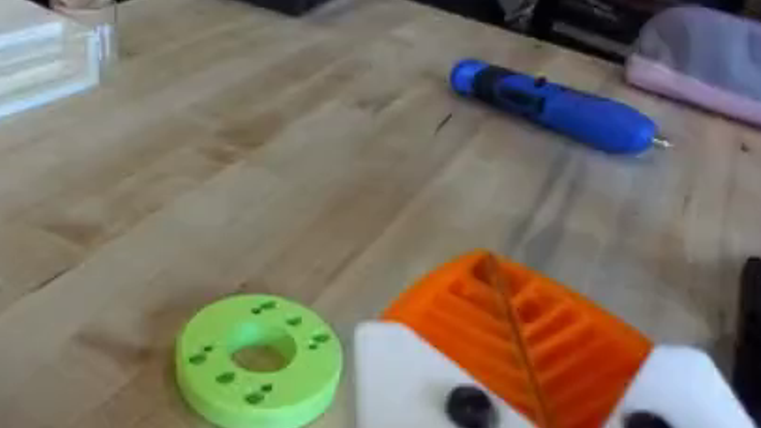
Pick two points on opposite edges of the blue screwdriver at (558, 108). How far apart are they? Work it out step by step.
Real size: about 23.5 cm
Edges: (451, 73), (668, 145)
Size in the image = sqrt((668 - 451)^2 + (145 - 73)^2) = 229 px
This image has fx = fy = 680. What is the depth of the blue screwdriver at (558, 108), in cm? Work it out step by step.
Distance = focal length * real size / size in the image = 680 * 23.5 / 229 = 69.8 cm
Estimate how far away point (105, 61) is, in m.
0.664
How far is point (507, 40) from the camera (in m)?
0.915
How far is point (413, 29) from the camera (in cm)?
89.5
